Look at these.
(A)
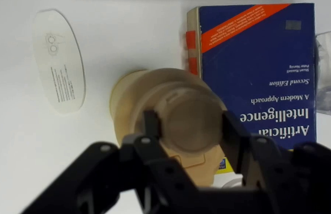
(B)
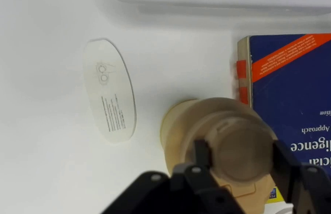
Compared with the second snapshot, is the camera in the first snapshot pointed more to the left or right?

right

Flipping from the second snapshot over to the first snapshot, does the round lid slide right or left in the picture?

left

